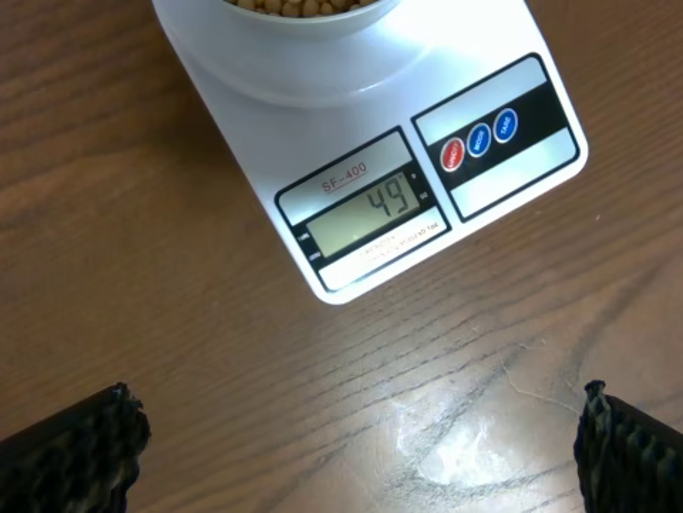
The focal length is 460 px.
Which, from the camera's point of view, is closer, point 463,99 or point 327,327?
point 463,99

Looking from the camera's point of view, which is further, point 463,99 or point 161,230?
point 161,230

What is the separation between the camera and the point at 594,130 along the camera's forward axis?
0.23 metres

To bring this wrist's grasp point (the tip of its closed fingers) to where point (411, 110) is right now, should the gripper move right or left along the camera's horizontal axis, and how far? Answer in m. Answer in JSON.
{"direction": "right", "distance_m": 0.028}

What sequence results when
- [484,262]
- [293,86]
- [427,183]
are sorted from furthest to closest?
[484,262], [427,183], [293,86]

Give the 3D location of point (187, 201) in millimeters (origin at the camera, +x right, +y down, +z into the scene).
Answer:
(-78, -28, 238)

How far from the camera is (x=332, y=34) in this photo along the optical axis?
0.18 meters

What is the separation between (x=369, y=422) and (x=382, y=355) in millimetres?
37

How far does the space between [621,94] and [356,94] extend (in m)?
0.14

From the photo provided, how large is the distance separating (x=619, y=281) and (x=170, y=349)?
0.24 m

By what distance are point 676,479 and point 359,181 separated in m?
0.17

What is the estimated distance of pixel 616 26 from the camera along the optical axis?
229mm

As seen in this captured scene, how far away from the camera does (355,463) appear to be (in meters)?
0.24

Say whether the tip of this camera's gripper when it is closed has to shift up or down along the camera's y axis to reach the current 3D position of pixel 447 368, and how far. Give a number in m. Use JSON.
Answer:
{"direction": "down", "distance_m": 0.025}

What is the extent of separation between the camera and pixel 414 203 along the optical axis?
21.8 centimetres

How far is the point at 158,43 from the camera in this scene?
9.19 inches

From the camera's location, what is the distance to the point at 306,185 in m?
0.21

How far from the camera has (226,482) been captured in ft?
0.81

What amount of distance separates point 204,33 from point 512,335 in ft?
0.67

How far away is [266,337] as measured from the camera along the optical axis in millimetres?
241

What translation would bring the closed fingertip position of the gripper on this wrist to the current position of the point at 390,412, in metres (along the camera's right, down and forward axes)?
(0.022, 0.048, 0.148)

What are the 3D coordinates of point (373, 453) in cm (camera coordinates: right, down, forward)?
(1.7, 10.5, 24.4)

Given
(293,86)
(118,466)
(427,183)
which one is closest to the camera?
(118,466)

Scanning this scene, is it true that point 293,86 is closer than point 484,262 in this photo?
Yes

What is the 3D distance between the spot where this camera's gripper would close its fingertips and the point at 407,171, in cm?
14.4

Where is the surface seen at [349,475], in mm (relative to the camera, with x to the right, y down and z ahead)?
(4, 116, 245)

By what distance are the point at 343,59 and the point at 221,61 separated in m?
0.05
